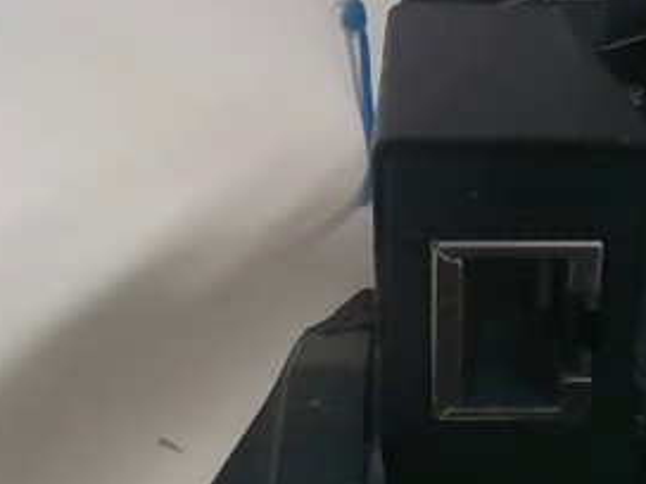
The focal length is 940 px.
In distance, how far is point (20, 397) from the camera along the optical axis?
20.3 cm

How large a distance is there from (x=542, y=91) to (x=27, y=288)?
17.6 cm

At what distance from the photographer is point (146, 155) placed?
0.297m

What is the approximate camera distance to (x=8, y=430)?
19.6cm

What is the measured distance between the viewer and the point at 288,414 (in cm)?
7.2

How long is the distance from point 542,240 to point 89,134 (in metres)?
0.238

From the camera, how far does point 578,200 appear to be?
0.067m

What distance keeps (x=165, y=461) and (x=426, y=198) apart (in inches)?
6.30

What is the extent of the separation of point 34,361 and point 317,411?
0.508ft

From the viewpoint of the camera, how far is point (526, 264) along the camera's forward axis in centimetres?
6.8

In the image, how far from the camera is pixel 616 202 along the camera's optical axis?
66 mm

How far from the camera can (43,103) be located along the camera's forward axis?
285mm

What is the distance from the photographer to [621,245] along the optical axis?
67 mm

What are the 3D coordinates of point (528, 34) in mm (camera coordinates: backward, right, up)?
(-94, 21, 21)

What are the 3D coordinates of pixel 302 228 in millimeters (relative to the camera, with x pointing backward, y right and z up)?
(-320, -6, 4)

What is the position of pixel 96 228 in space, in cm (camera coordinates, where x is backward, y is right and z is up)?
(-25.7, -6.0, 0.3)

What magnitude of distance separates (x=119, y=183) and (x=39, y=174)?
2.6cm
